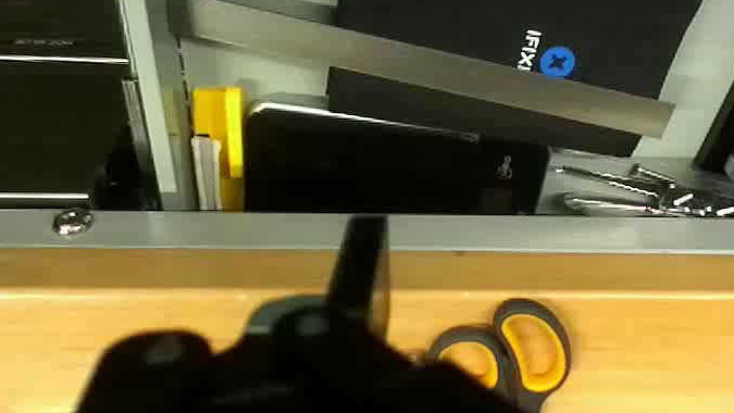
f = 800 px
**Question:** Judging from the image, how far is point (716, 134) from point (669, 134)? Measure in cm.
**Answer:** About 3.1 cm

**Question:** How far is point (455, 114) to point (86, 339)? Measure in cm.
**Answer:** About 25.3 cm

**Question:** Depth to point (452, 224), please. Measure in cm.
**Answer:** About 49.4 cm

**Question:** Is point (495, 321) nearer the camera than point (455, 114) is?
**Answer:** Yes

